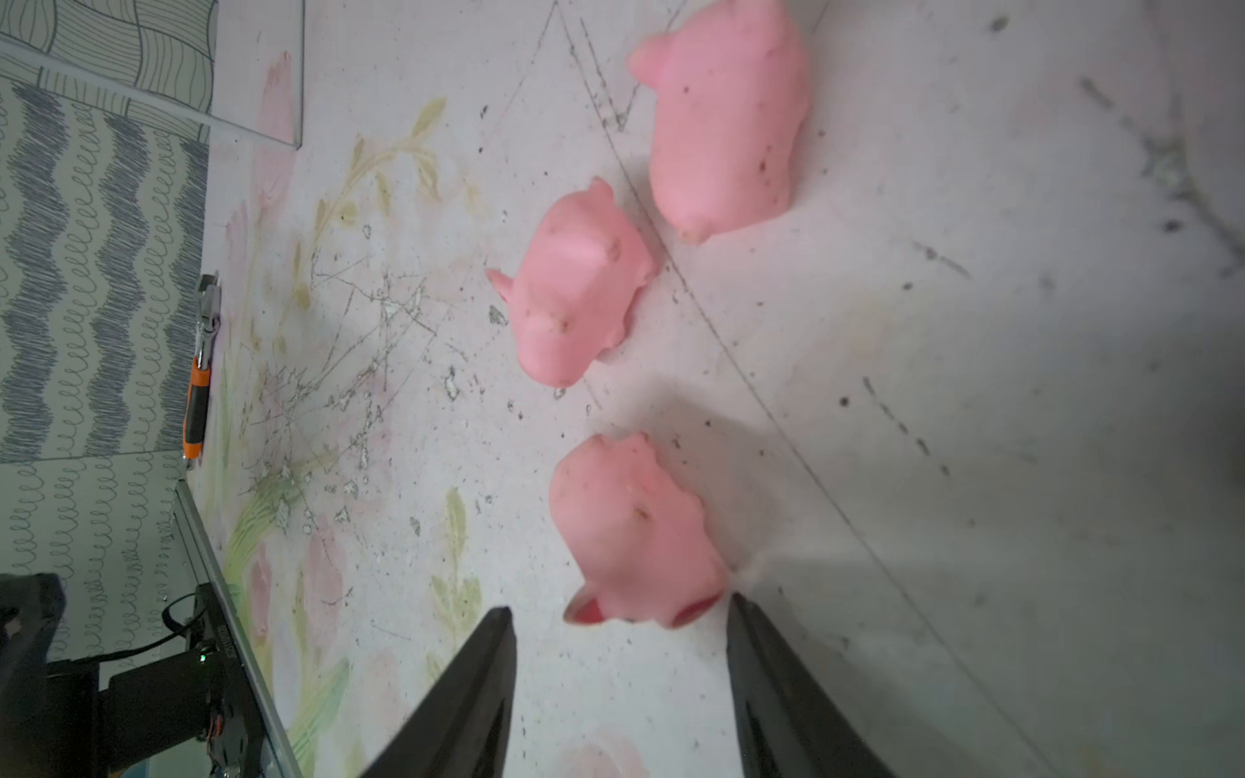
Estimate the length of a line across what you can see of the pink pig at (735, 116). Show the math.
Actual span ≈ 3.1 cm
Edges: (654, 132), (810, 103)
Span in the image = √((810 − 654)² + (132 − 103)²) = 159 px
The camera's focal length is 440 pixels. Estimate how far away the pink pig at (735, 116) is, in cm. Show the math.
Depth = focal length × actual span ÷ span in the image = 440 × 3.1 ÷ 159 = 8.6 cm
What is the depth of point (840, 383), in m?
0.091
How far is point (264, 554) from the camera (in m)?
0.331
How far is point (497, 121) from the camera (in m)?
0.164
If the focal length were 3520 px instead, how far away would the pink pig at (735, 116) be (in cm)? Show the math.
Depth = focal length × actual span ÷ span in the image = 3520 × 3.1 ÷ 159 = 68.6 cm
